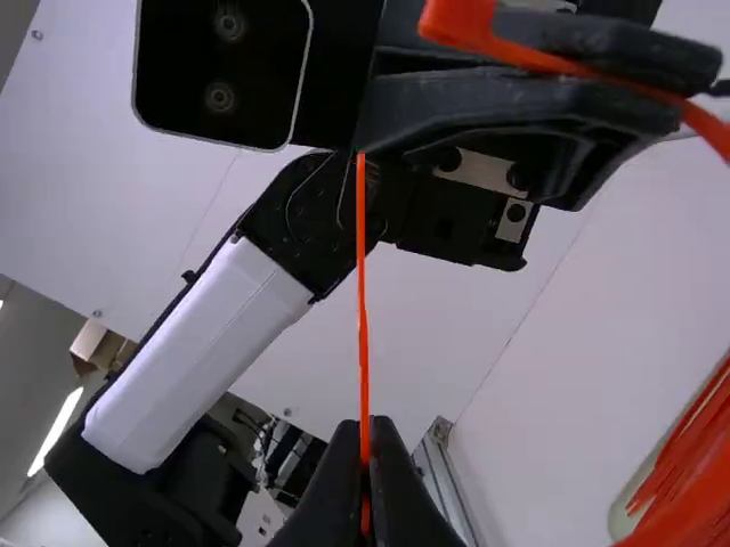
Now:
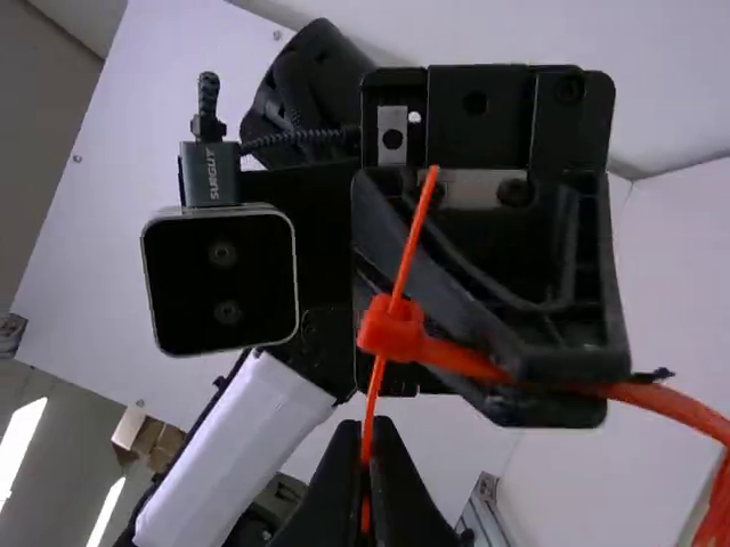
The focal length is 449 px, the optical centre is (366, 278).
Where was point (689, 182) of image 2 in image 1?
[692, 153]
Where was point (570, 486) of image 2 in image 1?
[522, 437]
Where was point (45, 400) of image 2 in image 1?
[2, 303]
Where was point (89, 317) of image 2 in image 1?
[46, 217]
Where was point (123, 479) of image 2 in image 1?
[81, 388]
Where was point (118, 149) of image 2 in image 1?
[86, 31]
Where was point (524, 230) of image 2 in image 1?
moved
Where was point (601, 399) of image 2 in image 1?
on the gripper
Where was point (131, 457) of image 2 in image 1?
[89, 368]
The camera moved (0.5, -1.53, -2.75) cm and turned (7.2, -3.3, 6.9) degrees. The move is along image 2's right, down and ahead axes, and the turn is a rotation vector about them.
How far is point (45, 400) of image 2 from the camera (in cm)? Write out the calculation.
Match in image 1: (2, 303)
Lens distortion: small
Corrected for the turn = (2, 303) rotated by (-7.2, 3.3, -6.9) degrees = (45, 399)
Shift in y = 399 - 400 = -1 px, too small to triangulate
Depth ≈ 289.3 cm
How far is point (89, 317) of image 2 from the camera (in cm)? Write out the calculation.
Match in image 1: (46, 217)
Lens distortion: small
Corrected for the turn = (46, 217) rotated by (-7.2, 3.3, -6.9) degrees = (83, 311)
Shift in x = 83 - 89 = -6 px, too small to triangulate
Depth ≈ 83.3 cm
